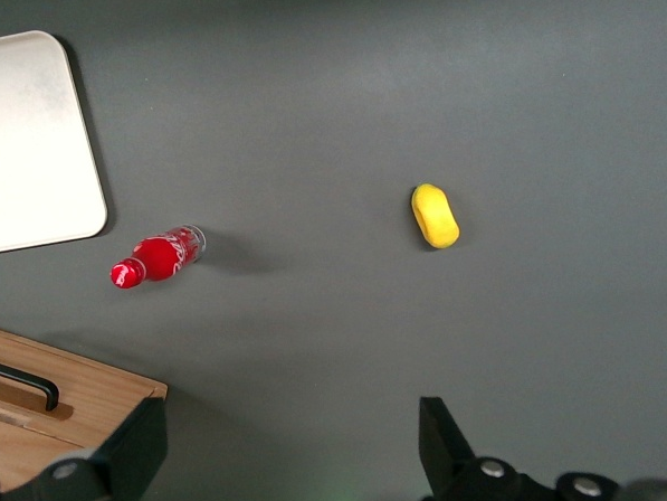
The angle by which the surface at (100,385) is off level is 89 deg.
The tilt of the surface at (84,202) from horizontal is 1 deg.
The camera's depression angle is 79 deg.
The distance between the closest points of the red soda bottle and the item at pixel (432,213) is 277 mm.
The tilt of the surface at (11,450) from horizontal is 6 deg.
